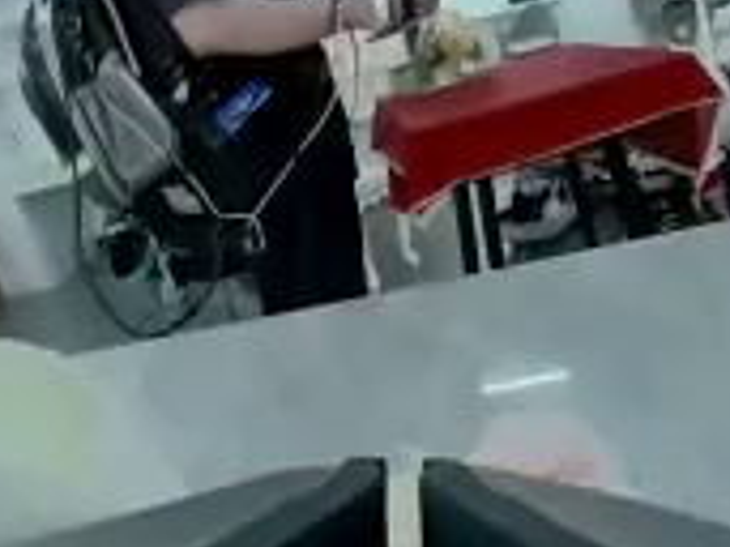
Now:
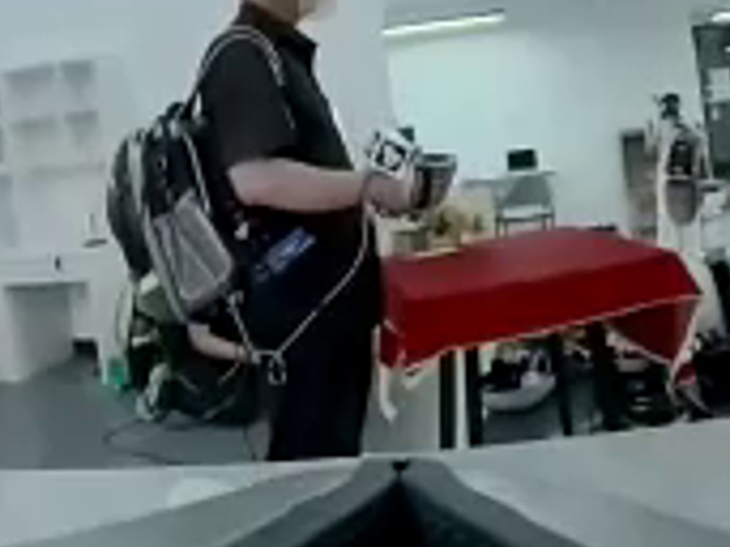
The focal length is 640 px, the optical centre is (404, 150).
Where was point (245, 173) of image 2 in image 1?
[192, 19]
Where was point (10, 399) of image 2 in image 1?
[43, 307]
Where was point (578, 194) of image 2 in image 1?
[585, 21]
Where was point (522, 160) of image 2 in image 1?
out of view
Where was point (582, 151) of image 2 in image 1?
out of view
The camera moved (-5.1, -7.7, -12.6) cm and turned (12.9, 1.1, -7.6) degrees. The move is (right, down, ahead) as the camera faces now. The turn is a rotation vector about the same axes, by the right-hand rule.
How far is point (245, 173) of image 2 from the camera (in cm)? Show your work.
Same point in image 1: (192, 19)
Lens distortion: too large to triangulate
Estimated depth: about 113.7 cm
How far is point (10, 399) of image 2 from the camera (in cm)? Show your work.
Same point in image 1: (43, 307)
Lens distortion: too large to triangulate
Estimated depth: about 308.7 cm
